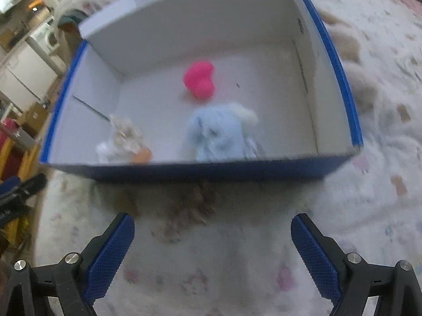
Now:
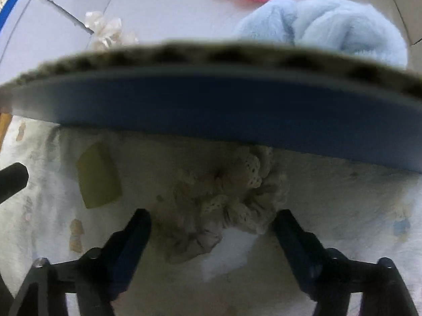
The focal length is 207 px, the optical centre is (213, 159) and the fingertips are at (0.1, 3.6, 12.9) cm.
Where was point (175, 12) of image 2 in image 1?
[159, 109]
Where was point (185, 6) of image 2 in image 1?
[164, 104]
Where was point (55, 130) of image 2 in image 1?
[94, 184]
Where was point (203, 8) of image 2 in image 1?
[173, 103]
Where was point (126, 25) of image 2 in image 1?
[132, 118]
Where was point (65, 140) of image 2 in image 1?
[102, 190]
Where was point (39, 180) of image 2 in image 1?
[84, 214]
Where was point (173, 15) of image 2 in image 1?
[158, 111]
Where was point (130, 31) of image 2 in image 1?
[135, 123]
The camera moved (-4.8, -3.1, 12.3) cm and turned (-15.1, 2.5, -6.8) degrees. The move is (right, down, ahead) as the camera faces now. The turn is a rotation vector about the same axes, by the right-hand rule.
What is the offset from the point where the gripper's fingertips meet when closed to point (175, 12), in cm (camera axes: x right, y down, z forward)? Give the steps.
Match in image 1: (159, 109)
Lens distortion: too large to triangulate
Depth ~ 14.6 cm
Right of the camera ~ -3.4 cm
Down from the camera ~ -12.9 cm
Offset = (right, down, depth) - fingertips = (-3.4, -12.9, 14.6) - (0.1, 3.6, 12.9) = (-3.5, -16.5, 1.7) cm
Between the fingers? no
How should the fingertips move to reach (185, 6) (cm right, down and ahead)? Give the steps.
Match in image 1: (164, 104)
Lens distortion: too large to triangulate
Depth ~ 14.4 cm
Right of the camera ~ -2.5 cm
Down from the camera ~ -13.4 cm
Offset = (right, down, depth) - fingertips = (-2.5, -13.4, 14.4) - (0.1, 3.6, 12.9) = (-2.6, -17.0, 1.5) cm
Between the fingers? no
